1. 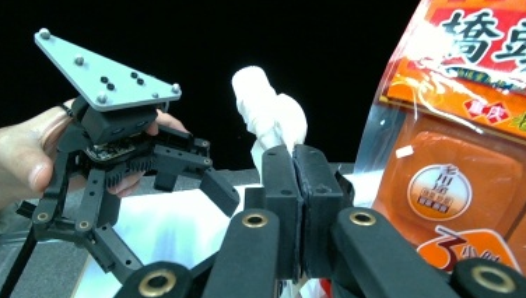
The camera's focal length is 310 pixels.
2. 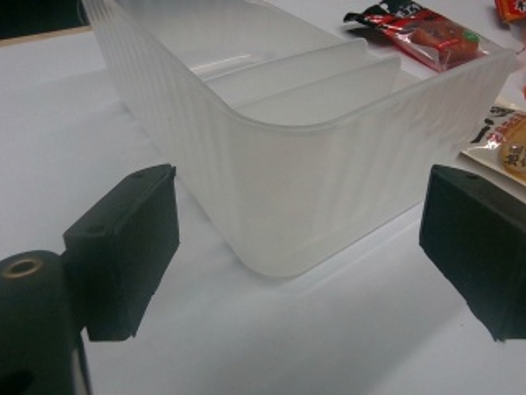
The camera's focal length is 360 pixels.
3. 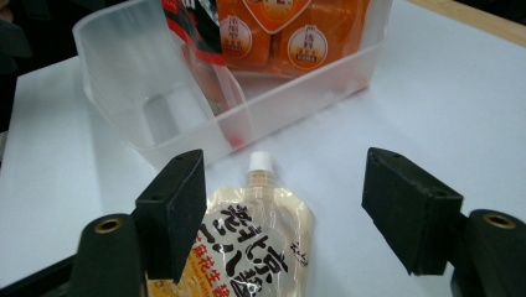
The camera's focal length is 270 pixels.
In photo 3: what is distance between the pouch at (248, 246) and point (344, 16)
Roughly 195 millimeters.
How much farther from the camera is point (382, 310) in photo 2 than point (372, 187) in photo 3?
64 millimeters.
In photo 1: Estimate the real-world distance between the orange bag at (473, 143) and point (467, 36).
Roughly 63 millimeters.
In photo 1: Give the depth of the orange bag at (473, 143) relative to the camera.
Roughly 173 millimeters.
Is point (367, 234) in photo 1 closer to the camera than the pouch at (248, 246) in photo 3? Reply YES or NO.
YES.
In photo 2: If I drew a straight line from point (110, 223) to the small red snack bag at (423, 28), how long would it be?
Roughly 369 millimeters.
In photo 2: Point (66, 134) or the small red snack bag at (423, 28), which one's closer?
Point (66, 134).
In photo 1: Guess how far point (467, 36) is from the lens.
Roughly 178 millimeters.
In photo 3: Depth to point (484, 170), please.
Roughly 192 millimeters.
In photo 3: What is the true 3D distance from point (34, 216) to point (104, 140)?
Roughly 84 millimeters.
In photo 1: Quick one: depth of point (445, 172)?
Roughly 181 millimeters.
